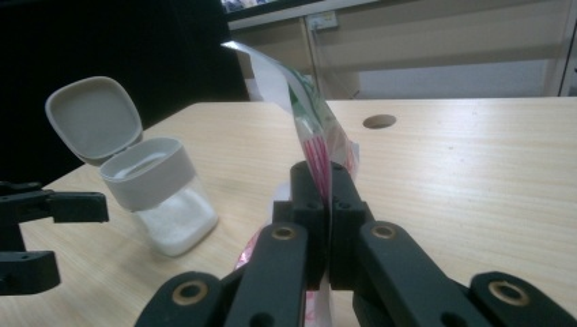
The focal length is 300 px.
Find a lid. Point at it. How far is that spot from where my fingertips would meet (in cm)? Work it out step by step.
Where the fingertips would meet: pixel (311, 180), depth ~ 11.2 cm
Lid: pixel (90, 109), depth ~ 29.4 cm
Forward = object depth - fingertip depth = 29.4 - 11.2 = 18.2 cm
Right of the fingertips ~ -20.6 cm
Down from the fingertips ~ -6.0 cm
Distance = sqrt(forward**2 + right**2 + down**2) = sqrt(18.2**2 + (-20.6)**2 + (-6.0)**2) = 28.1 cm
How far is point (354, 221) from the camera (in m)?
0.078
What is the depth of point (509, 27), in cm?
132.4
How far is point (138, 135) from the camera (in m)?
0.329
